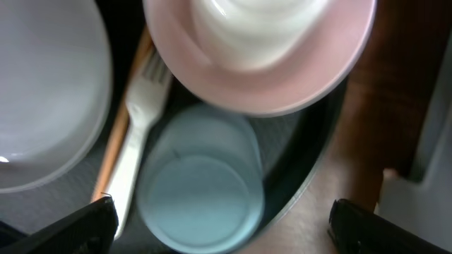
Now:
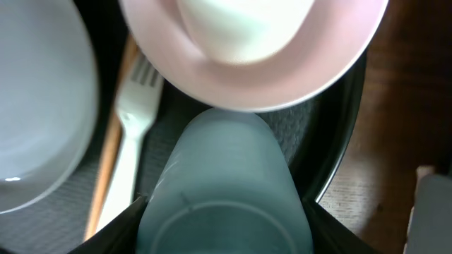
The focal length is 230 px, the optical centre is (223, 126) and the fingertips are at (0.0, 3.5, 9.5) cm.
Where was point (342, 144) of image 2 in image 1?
[323, 146]
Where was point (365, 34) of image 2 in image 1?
[349, 53]
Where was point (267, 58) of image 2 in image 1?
[265, 69]
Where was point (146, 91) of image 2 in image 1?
[154, 87]
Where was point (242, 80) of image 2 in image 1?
[243, 87]
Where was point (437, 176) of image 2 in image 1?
[399, 178]
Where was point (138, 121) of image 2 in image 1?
[145, 113]
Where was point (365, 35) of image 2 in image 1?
[349, 53]
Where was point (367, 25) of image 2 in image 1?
[351, 46]
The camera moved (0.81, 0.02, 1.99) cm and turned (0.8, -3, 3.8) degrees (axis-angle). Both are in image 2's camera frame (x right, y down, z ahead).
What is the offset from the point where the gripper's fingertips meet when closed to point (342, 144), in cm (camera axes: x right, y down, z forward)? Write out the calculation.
Match in image 1: (323, 146)
Lens distortion: small
With the camera's turn undone = (323, 146) rotated by (-0.8, 3, -3.8) degrees = (339, 143)
Disparity in x = 339 - 342 = -3 px, too small to triangulate
Depth by eye ≈ 15.3 cm
Right of the camera = (x - centre x) · depth / focal length = (342 - 223) · 15.3 / 230 = 7.9 cm
Down from the camera = (y - centre y) · depth / focal length = (144 - 126) · 15.3 / 230 = 1.2 cm
From the fingertips = (right, down, depth) - fingertips = (7.9, 1.2, 15.3) - (0.0, 3.5, 9.5) = (7.9, -2.3, 5.8) cm
Is that point where the fingertips would close? no
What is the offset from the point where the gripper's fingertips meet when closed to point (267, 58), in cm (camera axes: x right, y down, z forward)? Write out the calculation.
Match in image 1: (265, 69)
Lens distortion: small, but the point shifts too little to triangulate reliably
Depth by eye ≈ 13.1 cm
Right of the camera = (x - centre x) · depth / focal length = (267 - 223) · 13.1 / 230 = 2.5 cm
Down from the camera = (y - centre y) · depth / focal length = (58 - 126) · 13.1 / 230 = -3.9 cm
From the fingertips = (right, down, depth) - fingertips = (2.5, -3.9, 13.1) - (0.0, 3.5, 9.5) = (2.5, -7.4, 3.6) cm
Is that point where the fingertips would close? no
